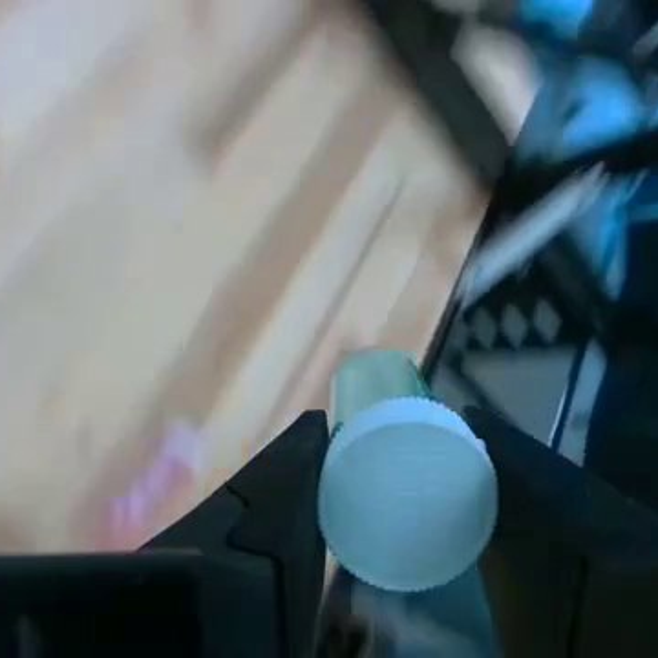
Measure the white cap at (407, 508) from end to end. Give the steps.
Real size ≈ 2.6 cm
Edges: (407, 397), (407, 591)
Size in the image = 591 - 397 = 194 px
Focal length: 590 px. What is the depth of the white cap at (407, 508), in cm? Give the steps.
Depth = focal length × real size / size in the image = 590 × 2.6 / 194 = 7.9 cm
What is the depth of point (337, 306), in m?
0.442
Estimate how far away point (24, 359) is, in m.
0.296
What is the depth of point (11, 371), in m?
0.292
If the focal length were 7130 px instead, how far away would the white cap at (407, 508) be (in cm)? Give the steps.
Depth = focal length × real size / size in the image = 7130 × 2.6 / 194 = 95.6 cm
